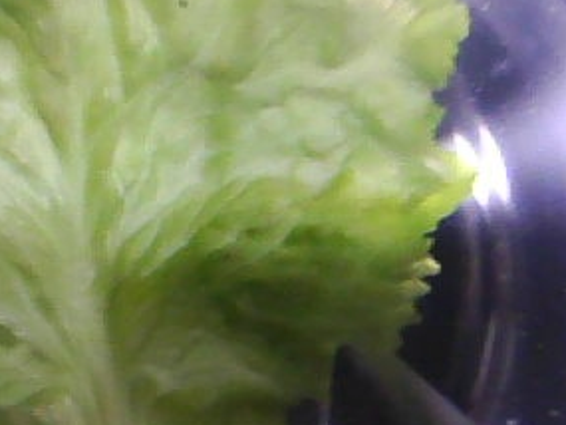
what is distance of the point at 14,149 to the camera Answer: approximately 0.150 m
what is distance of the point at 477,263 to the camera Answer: approximately 0.160 m
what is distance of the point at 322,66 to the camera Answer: approximately 0.160 m
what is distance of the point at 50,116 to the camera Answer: approximately 0.153 m
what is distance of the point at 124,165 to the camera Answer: approximately 0.152 m
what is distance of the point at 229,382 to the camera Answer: approximately 0.156 m
